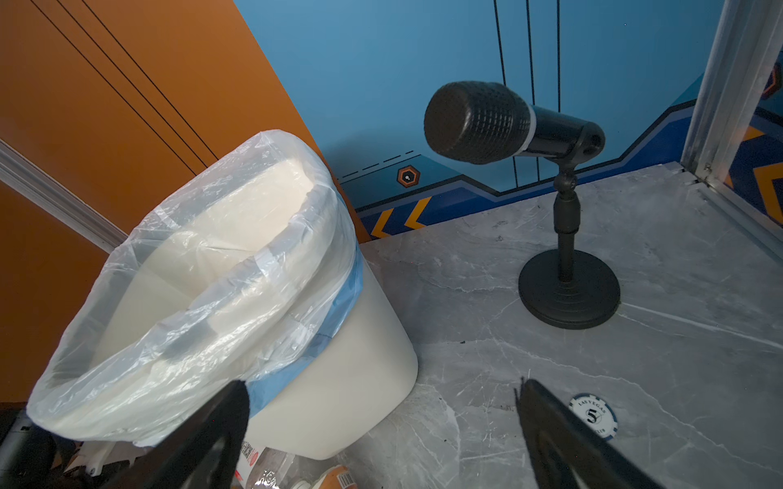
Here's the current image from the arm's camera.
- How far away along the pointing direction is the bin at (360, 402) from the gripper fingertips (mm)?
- 133 mm
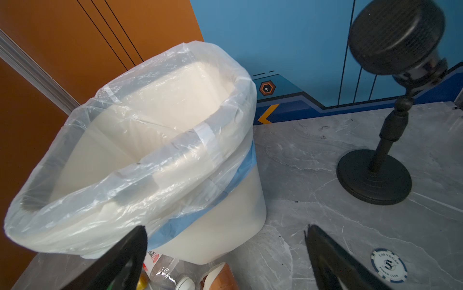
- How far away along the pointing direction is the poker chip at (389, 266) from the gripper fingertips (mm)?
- 76 mm
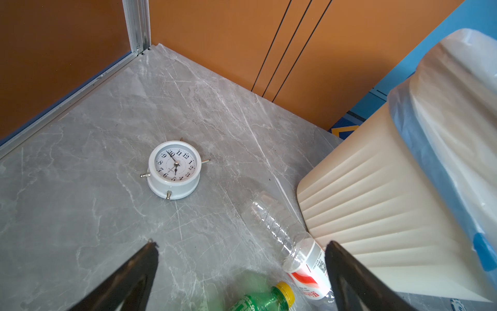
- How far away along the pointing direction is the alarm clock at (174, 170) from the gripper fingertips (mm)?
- 182 mm
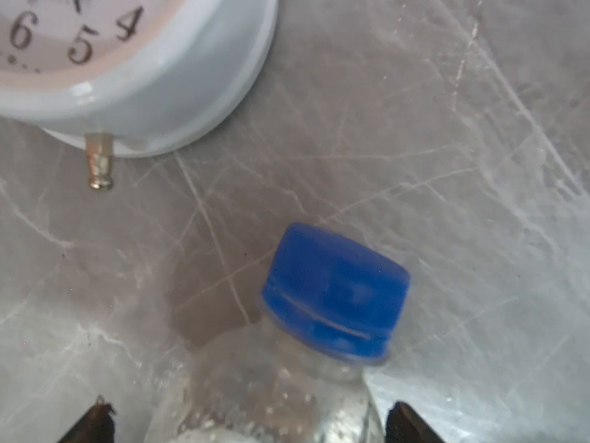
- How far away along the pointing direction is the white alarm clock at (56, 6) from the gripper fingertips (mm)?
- 26 mm
